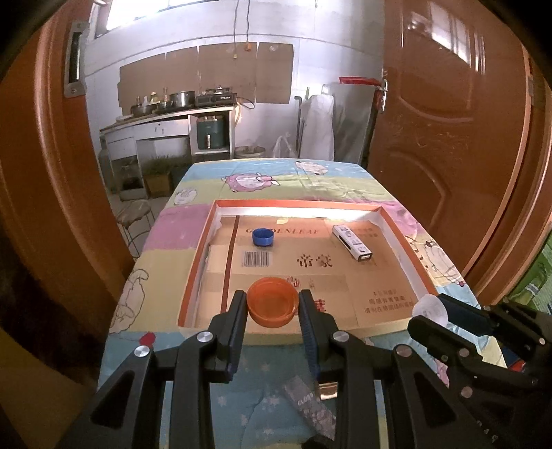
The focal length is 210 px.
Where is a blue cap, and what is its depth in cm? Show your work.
Position in the image: (262, 238)
Edge pixels: (252, 237), (273, 237)
Span in the image = 273 - 252 = 21 px
Real span ≈ 3.0 cm
Distance from the camera = focal length * real span / span in the image = 210 * 3.0 / 21 = 30.0 cm
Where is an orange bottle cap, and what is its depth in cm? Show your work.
Position in the image: (273, 305)
Edge pixels: (271, 276), (274, 328)
Span in the image = sqrt((274 - 271)^2 + (328 - 276)^2) = 52 px
Real span ≈ 3.1 cm
Distance from the camera = focal length * real span / span in the image = 210 * 3.1 / 52 = 12.5 cm
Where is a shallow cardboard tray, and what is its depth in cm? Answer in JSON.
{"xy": [196, 261], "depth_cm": 23.9}
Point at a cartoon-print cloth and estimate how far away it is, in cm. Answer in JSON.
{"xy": [165, 261], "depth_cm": 26.8}
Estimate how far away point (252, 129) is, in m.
1.866
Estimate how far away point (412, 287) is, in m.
0.249
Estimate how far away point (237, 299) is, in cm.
11.0
